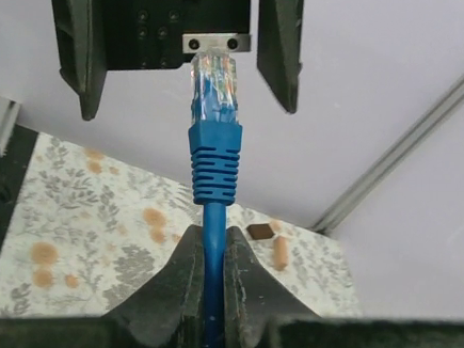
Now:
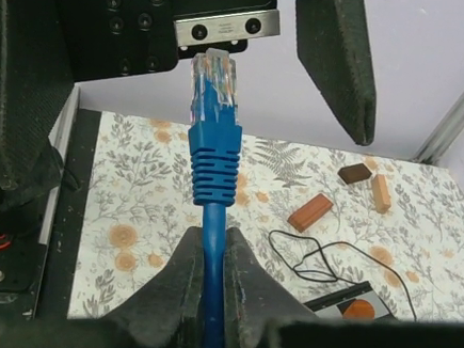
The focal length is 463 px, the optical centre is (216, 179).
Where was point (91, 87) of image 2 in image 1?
[33, 106]
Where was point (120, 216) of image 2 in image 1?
[43, 234]
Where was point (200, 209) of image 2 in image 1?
[119, 240]
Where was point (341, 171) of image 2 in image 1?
[249, 227]
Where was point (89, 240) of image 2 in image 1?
[9, 252]
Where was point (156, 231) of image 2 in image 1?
[76, 253]
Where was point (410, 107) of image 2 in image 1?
[314, 182]
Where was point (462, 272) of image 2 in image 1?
hidden
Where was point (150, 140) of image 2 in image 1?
[82, 168]
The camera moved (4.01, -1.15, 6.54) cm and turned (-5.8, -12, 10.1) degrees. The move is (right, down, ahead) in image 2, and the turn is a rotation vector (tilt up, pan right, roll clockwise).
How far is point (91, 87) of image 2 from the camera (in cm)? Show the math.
In image 1: (33, 106)
Lens distortion: small
Without the rotation = (33, 106) rotated by (5.8, 12, -10.1) degrees = (122, 87)
Disparity in x = 122 - 91 = 31 px
Pixels from centre = 122 - 216 = -94 px
Depth = (focal length * move right - pixels from centre * move ahead) / disparity = (463 * 4.01 - (-94) * 6.54) / 31 = (1856.63 - (-614.76)) / 31 = 2471.39 / 31 = 79.7 cm
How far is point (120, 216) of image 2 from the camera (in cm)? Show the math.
In image 1: (43, 234)
Lens distortion: small
Without the rotation = (43, 234) rotated by (5.8, 12, -10.1) degrees = (155, 205)
Disparity in x = 155 - 120 = 35 px
Pixels from centre = 155 - 216 = -61 px
Depth = (focal length * move right - pixels from centre * move ahead) / disparity = (463 * 4.01 - (-61) * 6.54) / 35 = (1856.63 - (-398.94)) / 35 = 2255.57 / 35 = 64.4 cm
